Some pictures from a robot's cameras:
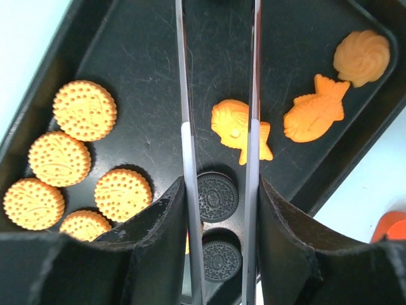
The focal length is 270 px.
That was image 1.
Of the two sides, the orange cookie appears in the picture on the left.
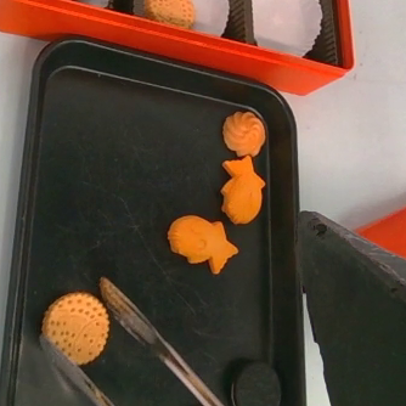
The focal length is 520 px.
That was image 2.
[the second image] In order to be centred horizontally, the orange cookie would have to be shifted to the right.
